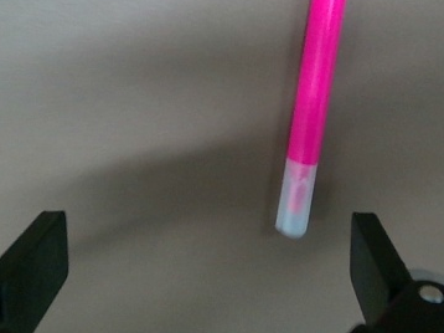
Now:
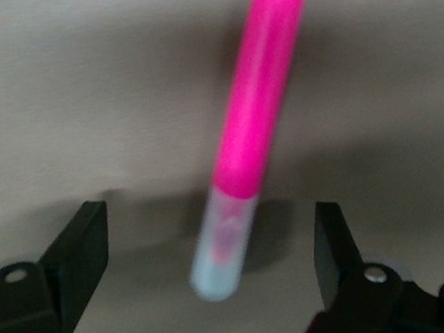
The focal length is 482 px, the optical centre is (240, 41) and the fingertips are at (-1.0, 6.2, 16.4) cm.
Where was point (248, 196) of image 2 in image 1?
[313, 163]
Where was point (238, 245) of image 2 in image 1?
[307, 198]
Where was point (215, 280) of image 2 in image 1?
[293, 224]
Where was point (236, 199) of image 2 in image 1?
[305, 166]
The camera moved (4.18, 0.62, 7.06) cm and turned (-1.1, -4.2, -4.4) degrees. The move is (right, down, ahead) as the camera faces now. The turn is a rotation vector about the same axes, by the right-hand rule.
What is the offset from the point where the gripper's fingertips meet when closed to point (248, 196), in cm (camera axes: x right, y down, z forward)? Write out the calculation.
In image 1: (313, 163)
Lens distortion: small
Corrected for the turn = (313, 163) rotated by (1.1, 4.2, 4.4) degrees = (340, 161)
Shift in x = 340 - 248 = 92 px
Pixels from centre = 340 - 240 = 100 px
Depth = (focal length * move right - pixels from centre * move ahead) / shift = (482 * 4.18 - 100 * 7.06) / 92 = (2014.76 - 706) / 92 = 1308.76 / 92 = 14.2 cm
Right of the camera = (x - centre x) * depth / focal length = (248 - 240) * 14.2 / 482 = 0.2 cm
Down from the camera = (y - centre y) * depth / focal length = (196 - 41) * 14.2 / 482 = 4.6 cm
Offset = (right, down, depth) - fingertips = (0.2, 4.6, 14.2) - (-1.0, 6.2, 16.4) = (1.2, -1.6, -2.2) cm
Between the fingers? no
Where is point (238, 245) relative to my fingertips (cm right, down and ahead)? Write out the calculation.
In image 1: (307, 198)
Lens distortion: small
Corrected for the turn = (307, 198) rotated by (1.1, 4.2, 4.4) degrees = (331, 196)
Shift in x = 331 - 238 = 93 px
Pixels from centre = 331 - 240 = 91 px
Depth = (focal length * move right - pixels from centre * move ahead) / shift = (482 * 4.18 - 91 * 7.06) / 93 = (2014.76 - 642.46) / 93 = 1372.3 / 93 = 14.8 cm
Right of the camera = (x - centre x) * depth / focal length = (238 - 240) * 14.8 / 482 = -0.1 cm
Down from the camera = (y - centre y) * depth / focal length = (245 - 41) * 14.8 / 482 = 6.3 cm
Offset = (right, down, depth) - fingertips = (-0.1, 6.3, 14.8) - (-1.0, 6.2, 16.4) = (0.9, 0.1, -1.6) cm
Between the fingers? yes
